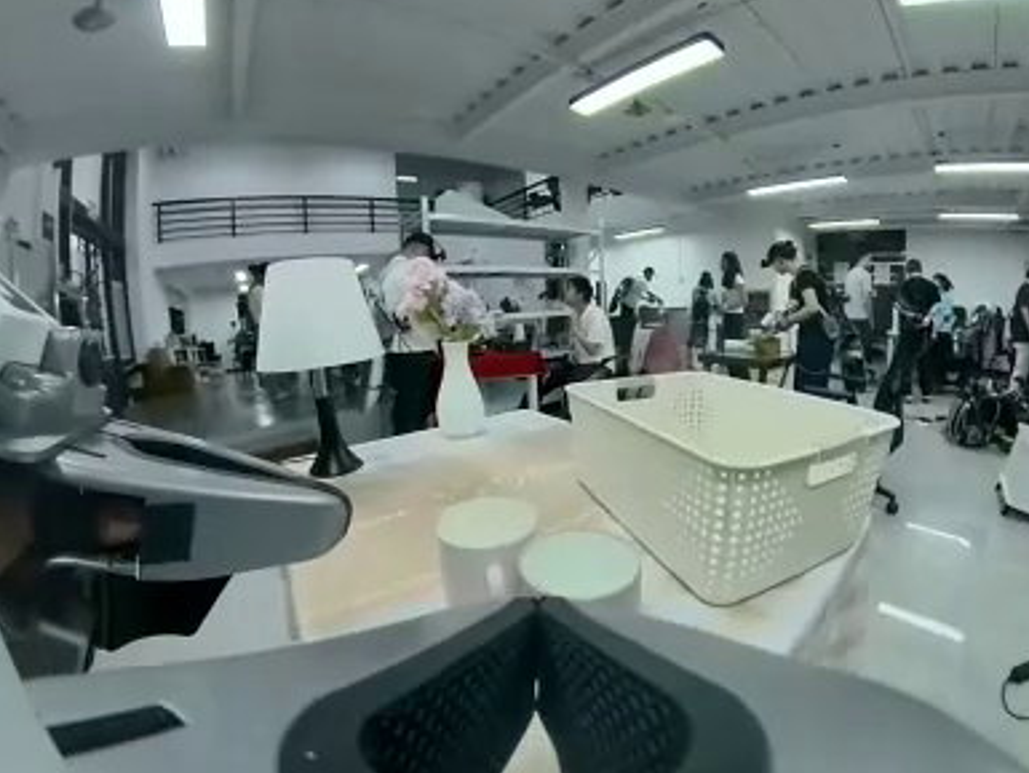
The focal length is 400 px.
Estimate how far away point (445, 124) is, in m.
3.299
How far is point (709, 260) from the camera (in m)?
4.992
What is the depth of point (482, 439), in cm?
81.4
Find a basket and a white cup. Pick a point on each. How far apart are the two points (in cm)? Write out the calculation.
Basket: pixel (747, 482), depth ~ 27.8 cm
White cup: pixel (586, 568), depth ~ 25.0 cm
Offset across the image ~ 13.1 cm
Depth offset = 27.8 - 25.0 = 2.8 cm
Straight-line distance = sqrt(offset across the image**2 + depth offset**2) = sqrt(13.1**2 + 2.8**2) = 13.4 cm
